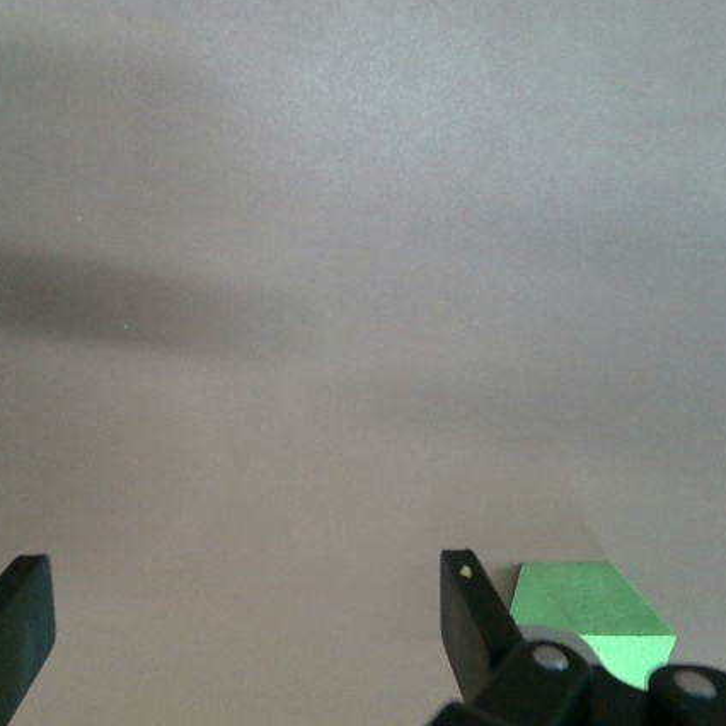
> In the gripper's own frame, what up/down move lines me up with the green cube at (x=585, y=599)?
down 12.2 centimetres
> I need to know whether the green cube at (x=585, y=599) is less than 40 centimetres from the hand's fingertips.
yes
